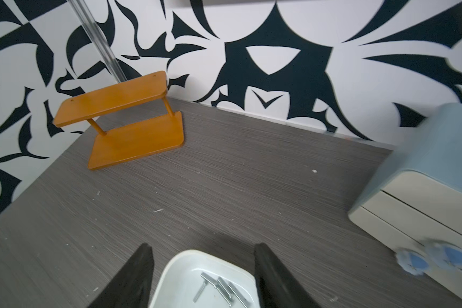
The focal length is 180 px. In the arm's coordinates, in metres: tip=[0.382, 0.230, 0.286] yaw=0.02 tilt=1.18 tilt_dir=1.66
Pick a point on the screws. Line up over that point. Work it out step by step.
Screws: at (220, 288)
Going straight down, the gripper lands at: (236, 294)
Gap right in the picture ≈ -0.026 m
Gap up in the picture ≈ 0.008 m
Picture right, in the arm's axes = (cos(yaw), sin(yaw)) = (cos(0.02), sin(0.02)) = (1.000, 0.020)
Picture up, in the arm's axes = (-sin(yaw), cos(yaw)) = (-0.020, 1.000)
Move = gap right * picture right + gap up * picture up = -0.026 * (1.000, 0.020) + 0.008 * (-0.020, 1.000) = (-0.026, 0.007) m
Target = tip + move = (0.382, 0.230) + (-0.026, 0.007) = (0.356, 0.237) m
Length of the move = sqrt((-0.026)^2 + 0.007^2) = 0.027 m
Lined up already (within 0.02 m)? 0.027 >= 0.02, so no
